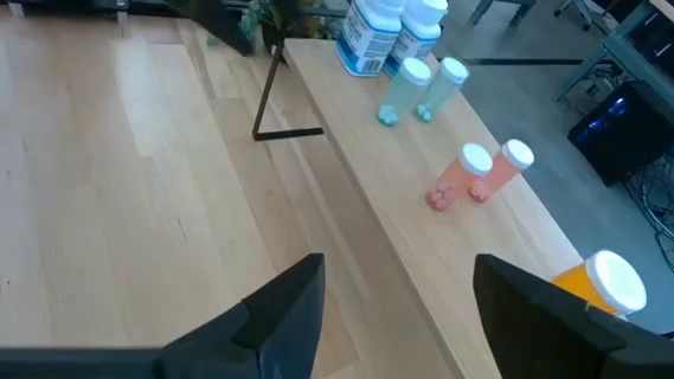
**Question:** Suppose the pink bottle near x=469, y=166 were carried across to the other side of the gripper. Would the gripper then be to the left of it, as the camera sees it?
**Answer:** no

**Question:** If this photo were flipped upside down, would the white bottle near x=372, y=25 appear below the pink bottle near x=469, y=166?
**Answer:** yes

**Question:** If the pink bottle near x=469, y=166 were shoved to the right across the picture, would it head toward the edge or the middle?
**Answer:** the edge

